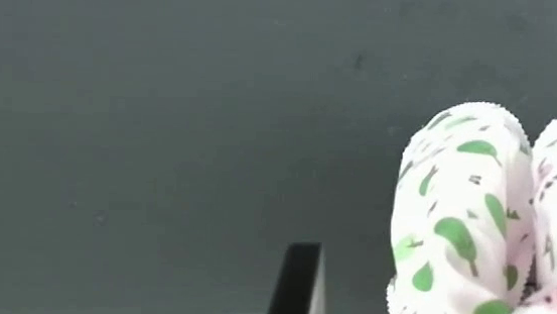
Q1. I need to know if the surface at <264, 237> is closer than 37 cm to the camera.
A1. no

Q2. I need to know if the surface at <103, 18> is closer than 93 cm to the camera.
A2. yes

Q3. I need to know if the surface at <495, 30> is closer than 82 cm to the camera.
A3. yes

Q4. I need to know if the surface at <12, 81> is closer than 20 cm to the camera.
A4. no

